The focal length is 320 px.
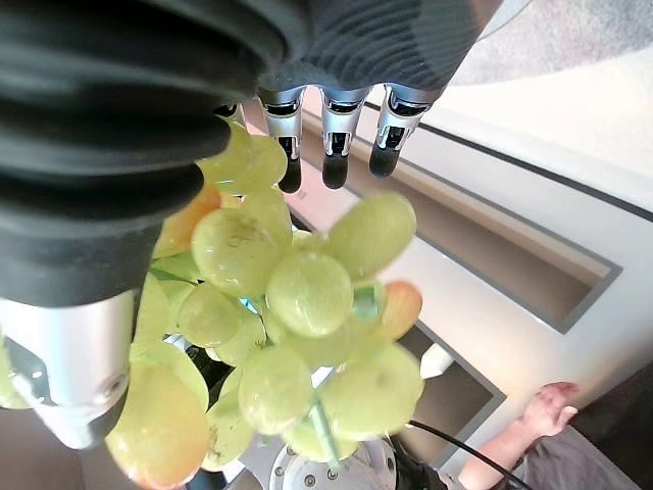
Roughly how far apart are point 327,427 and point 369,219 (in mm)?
74

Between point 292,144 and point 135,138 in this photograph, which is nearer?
point 135,138

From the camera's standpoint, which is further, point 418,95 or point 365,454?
point 365,454

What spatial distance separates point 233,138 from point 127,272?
56 mm

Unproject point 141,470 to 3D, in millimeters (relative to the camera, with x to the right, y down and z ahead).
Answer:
(-49, 60, 93)

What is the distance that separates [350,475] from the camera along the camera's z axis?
0.194m

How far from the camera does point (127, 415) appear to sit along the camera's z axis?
0.297ft

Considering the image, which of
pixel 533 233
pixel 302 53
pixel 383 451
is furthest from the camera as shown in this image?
pixel 533 233

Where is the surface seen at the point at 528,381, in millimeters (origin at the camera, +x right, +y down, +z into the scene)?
(610, 330, 907)

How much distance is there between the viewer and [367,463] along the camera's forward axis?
200 mm

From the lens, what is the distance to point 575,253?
1050 mm

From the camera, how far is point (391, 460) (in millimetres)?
206

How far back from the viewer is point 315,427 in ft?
0.375

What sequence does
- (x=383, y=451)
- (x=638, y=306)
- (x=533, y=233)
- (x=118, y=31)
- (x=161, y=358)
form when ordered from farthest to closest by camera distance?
(x=533, y=233) → (x=638, y=306) → (x=383, y=451) → (x=161, y=358) → (x=118, y=31)

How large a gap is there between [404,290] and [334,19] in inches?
3.45

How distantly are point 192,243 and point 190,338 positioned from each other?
0.031 m

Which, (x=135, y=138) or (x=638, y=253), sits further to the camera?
(x=638, y=253)

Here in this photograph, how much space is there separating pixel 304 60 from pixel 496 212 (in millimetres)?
1354

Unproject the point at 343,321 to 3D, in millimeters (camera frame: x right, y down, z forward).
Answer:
(10, 18, 99)

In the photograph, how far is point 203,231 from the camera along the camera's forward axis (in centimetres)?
9.4

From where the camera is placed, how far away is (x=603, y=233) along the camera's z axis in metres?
1.060

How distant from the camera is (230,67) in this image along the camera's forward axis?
0.186 feet
